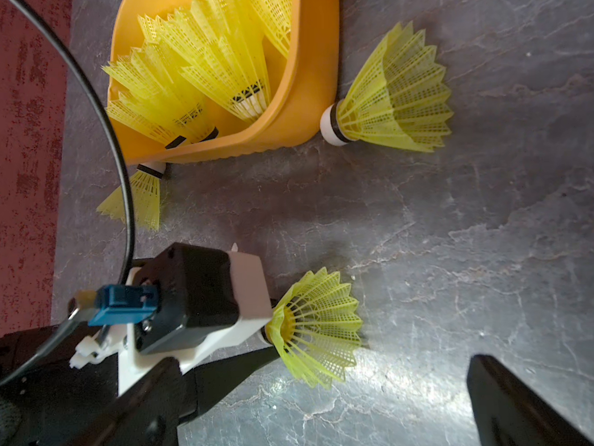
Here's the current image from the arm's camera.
- What's the distance from my viewpoint to the surface at <550, 342> in millimeters? Return JSON.
- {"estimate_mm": 140}
- What is the distance between the camera and the surface at <542, 179> in millimeters? Return JSON.
- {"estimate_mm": 141}
- quick q: the surface at <375, 87> farther from cam than the surface at <337, 118>? Return JSON.
- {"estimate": false}
- Who's closer to the camera, the surface at <518, 327> or the storage box at pixel <313, 81>? Return JSON.
- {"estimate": "surface at <518, 327>"}
